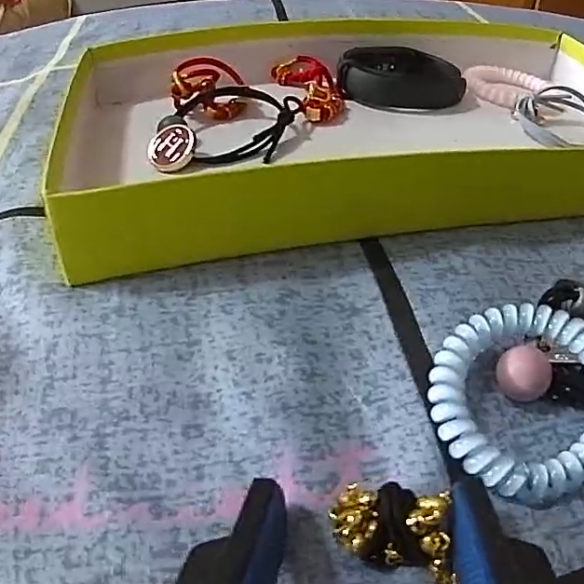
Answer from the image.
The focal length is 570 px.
- the pink ball width, estimated: 15 mm
- the pink ball range from camera: 144 mm
- camera-to-blue-grey bedspread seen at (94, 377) distance: 144 mm
